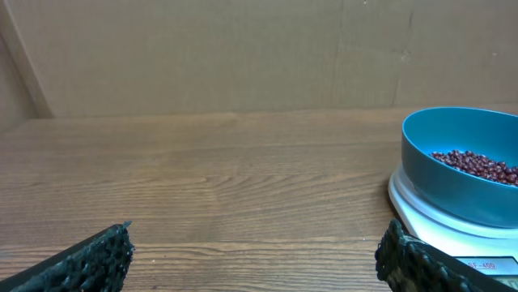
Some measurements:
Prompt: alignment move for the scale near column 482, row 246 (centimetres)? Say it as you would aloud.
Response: Right twenty-two centimetres, down thirteen centimetres

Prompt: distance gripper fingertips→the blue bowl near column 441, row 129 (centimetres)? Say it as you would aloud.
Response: Thirty-six centimetres

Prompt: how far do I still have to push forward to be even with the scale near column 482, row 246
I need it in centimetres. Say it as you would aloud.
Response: Eleven centimetres

